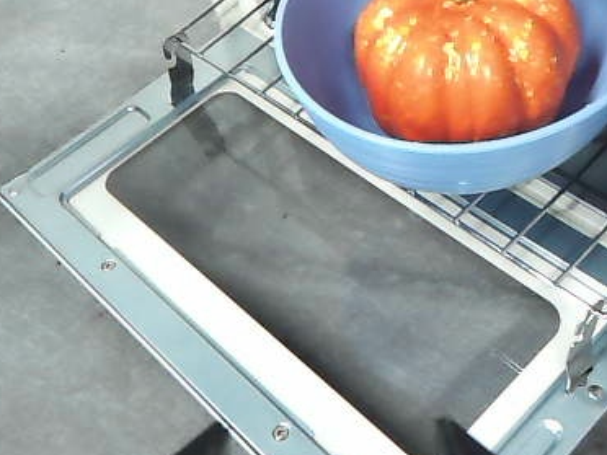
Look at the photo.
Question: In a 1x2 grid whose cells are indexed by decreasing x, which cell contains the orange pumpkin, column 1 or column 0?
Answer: column 0

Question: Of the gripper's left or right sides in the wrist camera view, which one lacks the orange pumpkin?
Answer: left

